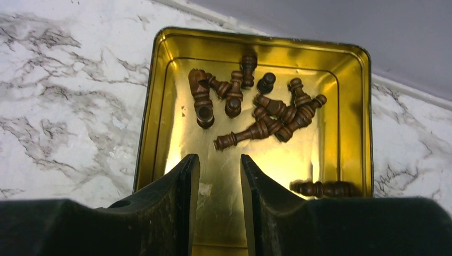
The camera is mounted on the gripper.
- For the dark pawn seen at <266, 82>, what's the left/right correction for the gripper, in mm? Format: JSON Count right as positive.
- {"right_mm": 39}
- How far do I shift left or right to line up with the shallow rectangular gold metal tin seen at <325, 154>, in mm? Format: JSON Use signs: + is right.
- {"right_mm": 98}
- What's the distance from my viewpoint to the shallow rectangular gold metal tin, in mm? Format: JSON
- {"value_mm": 218}
